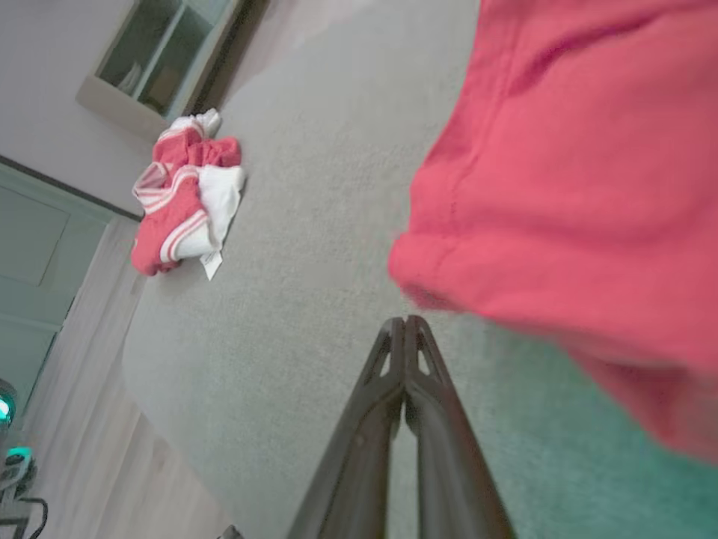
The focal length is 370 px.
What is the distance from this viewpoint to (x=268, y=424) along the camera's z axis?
245mm

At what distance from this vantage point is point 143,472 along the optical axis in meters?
1.220

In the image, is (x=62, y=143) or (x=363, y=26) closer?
(x=363, y=26)

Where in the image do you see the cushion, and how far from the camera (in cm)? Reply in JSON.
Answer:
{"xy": [310, 224], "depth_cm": 27.0}

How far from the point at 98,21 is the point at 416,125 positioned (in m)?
2.391

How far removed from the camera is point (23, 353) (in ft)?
8.316

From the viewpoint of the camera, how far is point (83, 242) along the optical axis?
8.759ft

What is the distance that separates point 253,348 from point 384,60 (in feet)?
0.772

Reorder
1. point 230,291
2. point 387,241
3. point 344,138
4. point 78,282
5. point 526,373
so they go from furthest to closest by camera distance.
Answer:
point 78,282
point 230,291
point 344,138
point 387,241
point 526,373

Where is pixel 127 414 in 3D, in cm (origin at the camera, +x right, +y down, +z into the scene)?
(-89.0, 56.0, 146.7)

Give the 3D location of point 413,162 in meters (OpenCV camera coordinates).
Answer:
(0.032, -0.062, 0.216)

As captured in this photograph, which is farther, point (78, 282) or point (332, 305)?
point (78, 282)

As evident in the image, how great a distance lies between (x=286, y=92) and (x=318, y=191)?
0.606 feet

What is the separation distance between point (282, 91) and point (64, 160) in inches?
79.40

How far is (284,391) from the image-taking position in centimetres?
23.8

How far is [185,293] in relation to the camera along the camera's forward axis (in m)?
0.409

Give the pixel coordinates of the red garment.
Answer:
(654, 188)

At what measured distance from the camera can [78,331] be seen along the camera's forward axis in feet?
7.798

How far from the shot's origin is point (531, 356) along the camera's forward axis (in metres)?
0.132
